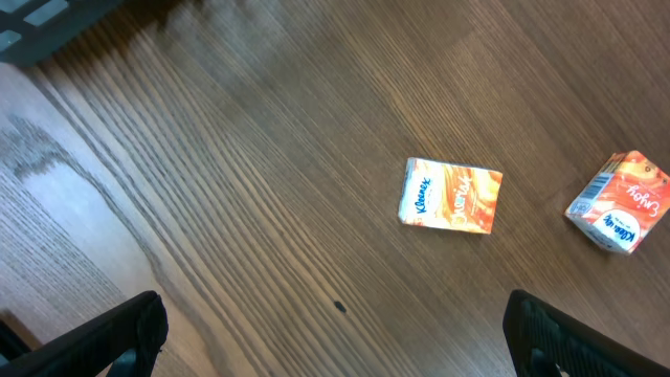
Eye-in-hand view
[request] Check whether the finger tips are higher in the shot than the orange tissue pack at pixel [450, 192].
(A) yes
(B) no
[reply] (B) no
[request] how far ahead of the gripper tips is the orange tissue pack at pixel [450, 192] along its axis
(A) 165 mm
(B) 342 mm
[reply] (A) 165 mm
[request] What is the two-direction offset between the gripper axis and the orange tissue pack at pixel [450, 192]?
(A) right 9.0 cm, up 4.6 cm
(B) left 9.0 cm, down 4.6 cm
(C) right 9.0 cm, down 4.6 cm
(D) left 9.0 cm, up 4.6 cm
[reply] (C) right 9.0 cm, down 4.6 cm
